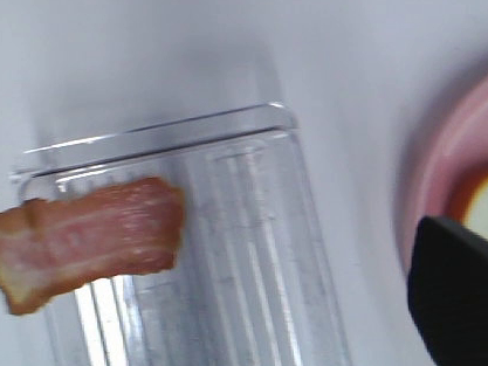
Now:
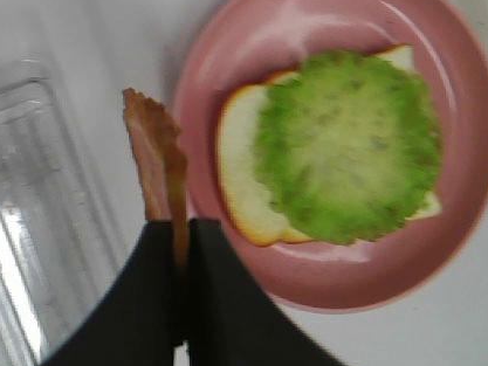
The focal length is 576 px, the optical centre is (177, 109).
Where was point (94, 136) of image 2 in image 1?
[314, 189]
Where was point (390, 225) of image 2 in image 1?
out of view
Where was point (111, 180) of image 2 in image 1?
[323, 240]
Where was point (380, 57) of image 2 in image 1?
out of view
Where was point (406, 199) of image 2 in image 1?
out of view
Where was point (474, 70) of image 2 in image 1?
out of view
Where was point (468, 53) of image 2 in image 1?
out of view
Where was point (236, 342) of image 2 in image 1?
on the gripper
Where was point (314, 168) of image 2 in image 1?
out of view
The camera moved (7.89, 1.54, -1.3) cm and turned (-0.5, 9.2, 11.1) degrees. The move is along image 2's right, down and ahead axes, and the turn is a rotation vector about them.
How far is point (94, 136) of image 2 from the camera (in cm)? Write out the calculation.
In image 1: (314, 189)
Lens distortion: small
Corrected for the turn = (314, 189) rotated by (0.5, -9.2, -11.1) degrees = (231, 164)
Parallax in x = 231 - 94 = 137 px
Pixels from centre = 231 - 177 = 54 px
Depth = (focal length * move right - pixels from centre * move ahead) / parallax = (576 * 7.89 - 54 * (-1.3)) / 137 = (4544.64 - (-70.2)) / 137 = 4614.84 / 137 = 33.7 cm
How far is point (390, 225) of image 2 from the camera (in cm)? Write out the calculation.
In image 1: out of view, so can't triangulate
Depth ≈ 34.1 cm
